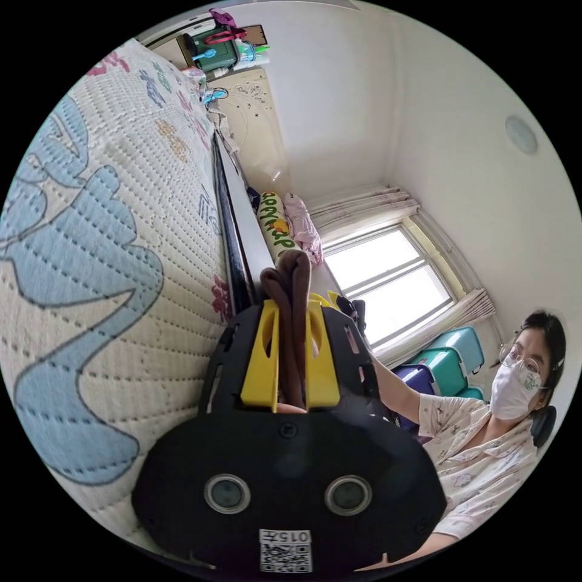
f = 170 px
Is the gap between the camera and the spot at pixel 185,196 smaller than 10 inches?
Yes
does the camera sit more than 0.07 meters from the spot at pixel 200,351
Yes
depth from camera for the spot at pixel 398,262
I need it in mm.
Looks like 2640 millimeters.
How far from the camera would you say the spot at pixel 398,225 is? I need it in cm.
Estimated at 287.9 centimeters.
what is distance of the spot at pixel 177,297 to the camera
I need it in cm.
Roughly 11.4 centimeters.
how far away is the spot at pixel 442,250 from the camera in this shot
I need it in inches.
About 89.2 inches.
